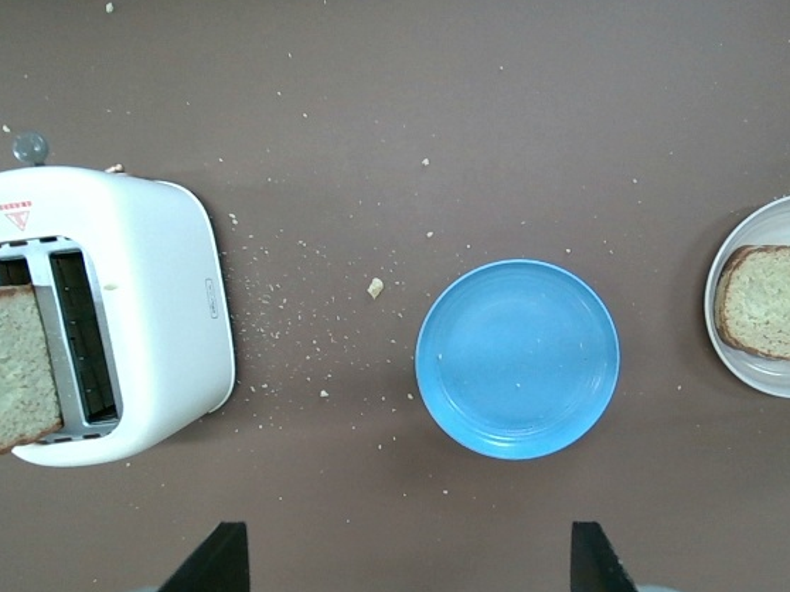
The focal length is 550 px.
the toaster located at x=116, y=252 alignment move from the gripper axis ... Left by 224 mm; up by 95 mm
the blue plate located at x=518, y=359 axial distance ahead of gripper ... 386 mm
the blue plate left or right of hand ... Right
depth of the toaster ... 387 mm
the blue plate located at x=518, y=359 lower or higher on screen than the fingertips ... Higher
